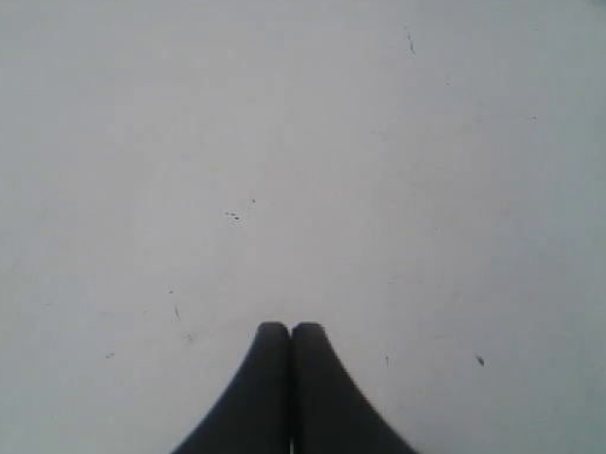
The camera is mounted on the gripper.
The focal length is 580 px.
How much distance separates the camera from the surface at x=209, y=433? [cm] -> 7.8 cm
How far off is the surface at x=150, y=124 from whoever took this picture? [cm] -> 36.3 cm
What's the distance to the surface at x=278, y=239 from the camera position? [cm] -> 29.2 cm
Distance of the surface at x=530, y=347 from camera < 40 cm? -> yes
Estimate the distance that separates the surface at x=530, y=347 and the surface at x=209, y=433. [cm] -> 20.5 cm
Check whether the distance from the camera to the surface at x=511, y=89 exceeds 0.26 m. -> yes
